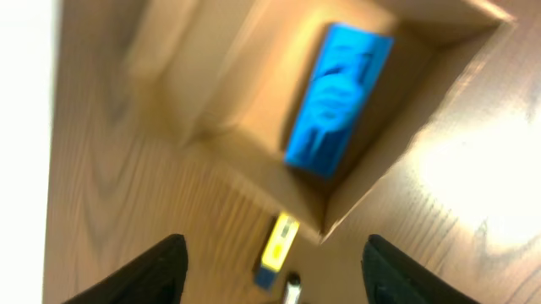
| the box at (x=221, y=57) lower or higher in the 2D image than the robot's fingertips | higher |
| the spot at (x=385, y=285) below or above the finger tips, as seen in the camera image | below |
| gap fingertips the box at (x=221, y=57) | 17cm |
